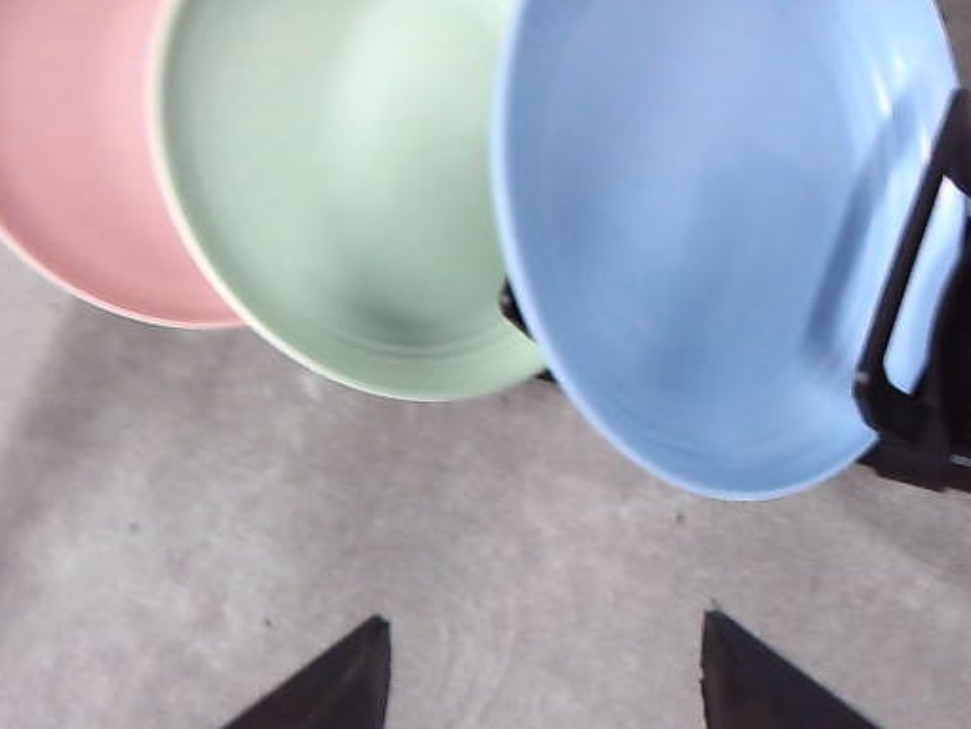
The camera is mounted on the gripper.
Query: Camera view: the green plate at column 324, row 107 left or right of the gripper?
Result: Should be left.
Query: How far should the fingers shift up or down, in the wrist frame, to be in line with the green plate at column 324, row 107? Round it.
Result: Move 3 in up.
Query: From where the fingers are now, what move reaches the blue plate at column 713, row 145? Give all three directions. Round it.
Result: Looks like 2 in to the right, 2 in up and 8 in forward.
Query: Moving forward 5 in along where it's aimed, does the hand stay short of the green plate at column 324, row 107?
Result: yes
